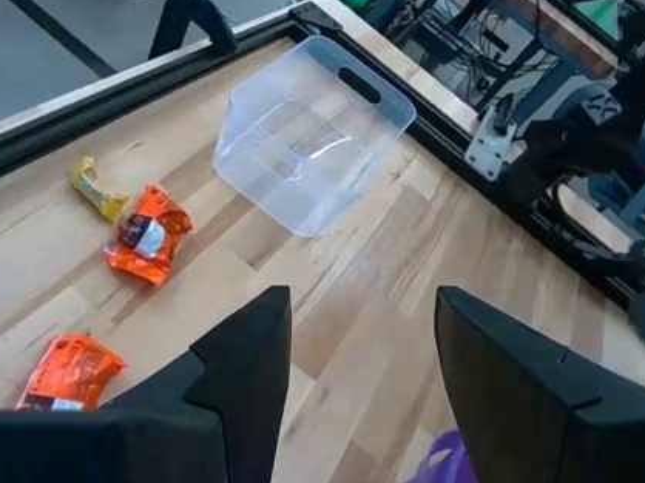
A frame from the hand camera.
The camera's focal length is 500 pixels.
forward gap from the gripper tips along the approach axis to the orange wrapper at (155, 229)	24.4 cm
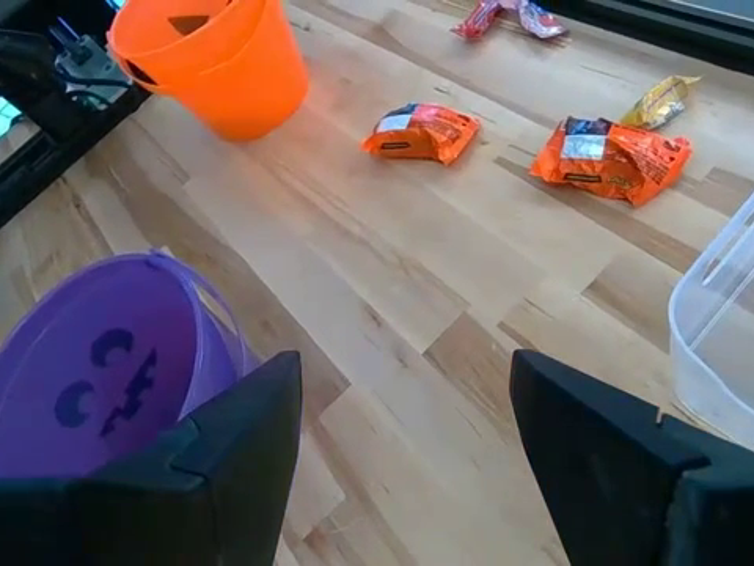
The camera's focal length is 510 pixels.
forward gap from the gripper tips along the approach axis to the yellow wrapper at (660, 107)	24.8 cm
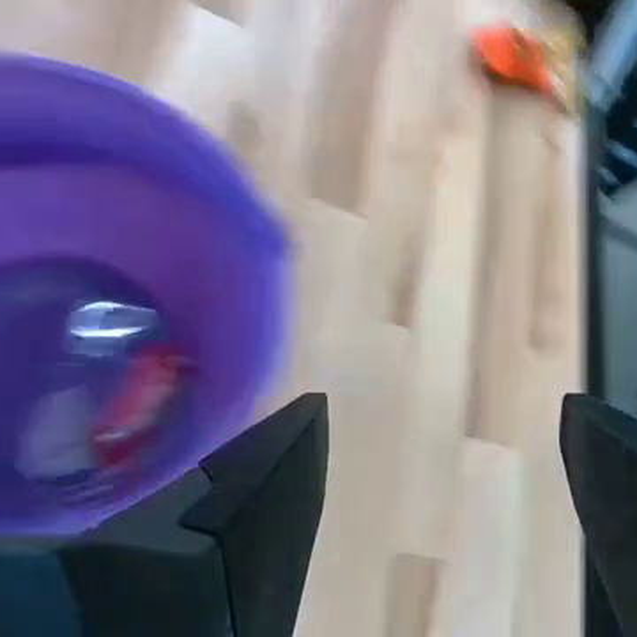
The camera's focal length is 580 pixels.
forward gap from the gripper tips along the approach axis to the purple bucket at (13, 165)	11.3 cm
